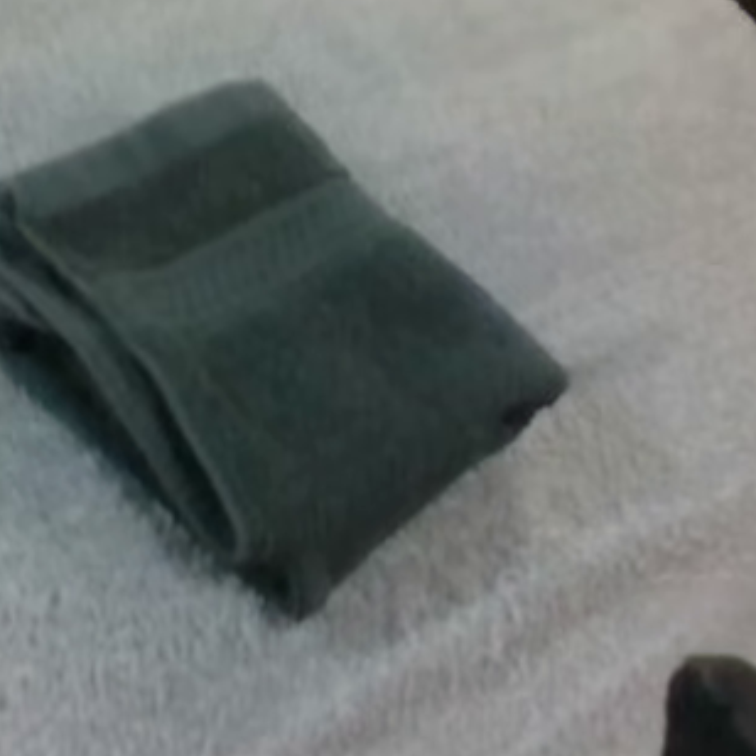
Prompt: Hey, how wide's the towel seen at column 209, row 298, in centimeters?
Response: Approximately 15.0 cm.

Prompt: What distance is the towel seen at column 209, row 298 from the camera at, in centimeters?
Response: The camera is 43.5 cm from the towel seen at column 209, row 298.

